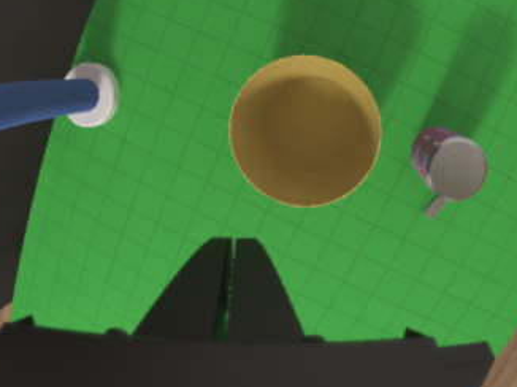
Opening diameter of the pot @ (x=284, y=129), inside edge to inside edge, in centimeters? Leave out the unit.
15.4
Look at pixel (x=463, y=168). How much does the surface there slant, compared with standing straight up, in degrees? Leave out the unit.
90
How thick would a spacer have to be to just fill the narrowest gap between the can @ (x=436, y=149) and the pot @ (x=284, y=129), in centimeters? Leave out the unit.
4.9
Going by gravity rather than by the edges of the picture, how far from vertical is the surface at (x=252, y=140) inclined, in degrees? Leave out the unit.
12
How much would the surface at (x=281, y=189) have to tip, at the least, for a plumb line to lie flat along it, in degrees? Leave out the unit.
8
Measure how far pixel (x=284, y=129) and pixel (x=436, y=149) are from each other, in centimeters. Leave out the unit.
20.2
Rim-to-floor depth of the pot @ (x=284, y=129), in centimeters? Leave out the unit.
10.1
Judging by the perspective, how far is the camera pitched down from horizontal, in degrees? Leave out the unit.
72
